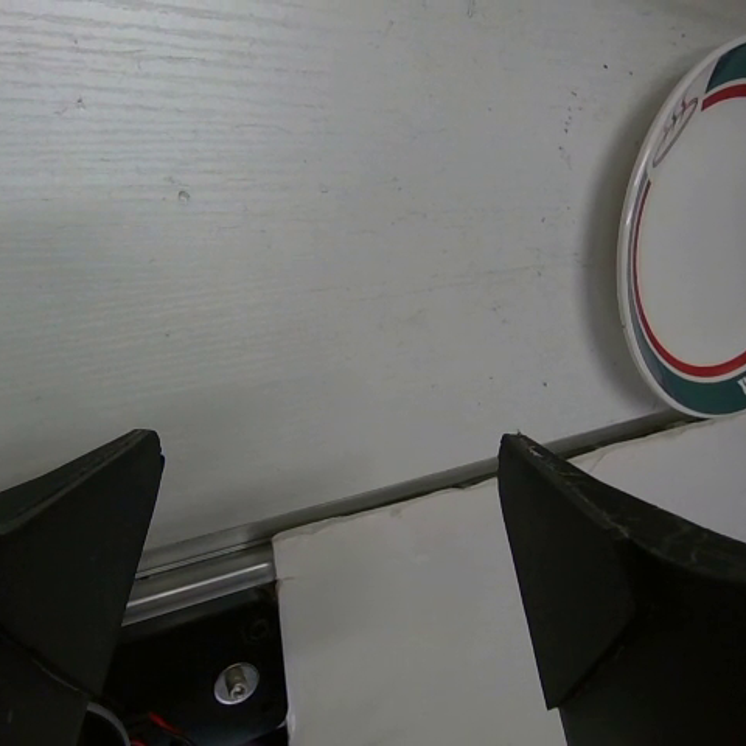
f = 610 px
How far is the plate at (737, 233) from where the fingertips are?
1) 0.320 m
2) 1.031 m
3) 0.178 m
4) 0.574 m

1

